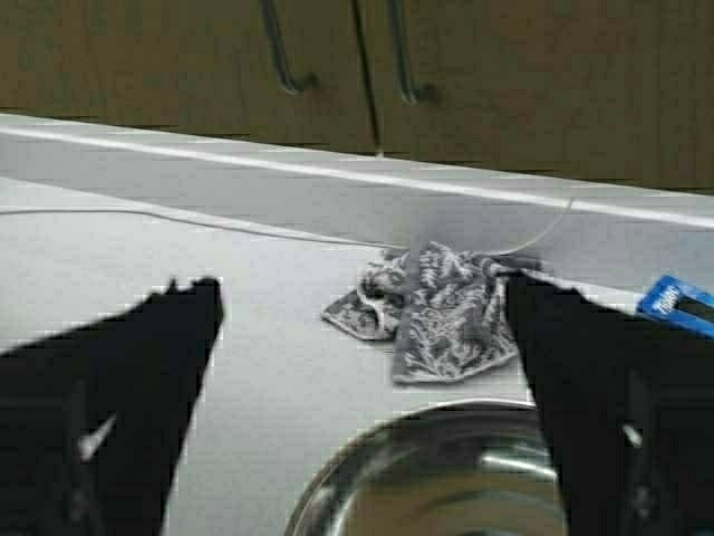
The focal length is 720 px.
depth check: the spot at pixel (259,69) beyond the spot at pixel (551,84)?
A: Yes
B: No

A

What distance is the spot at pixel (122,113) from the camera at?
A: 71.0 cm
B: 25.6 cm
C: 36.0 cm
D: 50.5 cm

D

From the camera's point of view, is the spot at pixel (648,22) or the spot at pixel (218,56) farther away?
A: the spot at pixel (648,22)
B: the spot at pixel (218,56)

B

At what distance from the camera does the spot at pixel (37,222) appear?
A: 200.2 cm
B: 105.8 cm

B

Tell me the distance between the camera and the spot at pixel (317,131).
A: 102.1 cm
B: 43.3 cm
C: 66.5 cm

B

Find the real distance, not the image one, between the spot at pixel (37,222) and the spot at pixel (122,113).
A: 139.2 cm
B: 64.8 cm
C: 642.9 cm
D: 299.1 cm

B

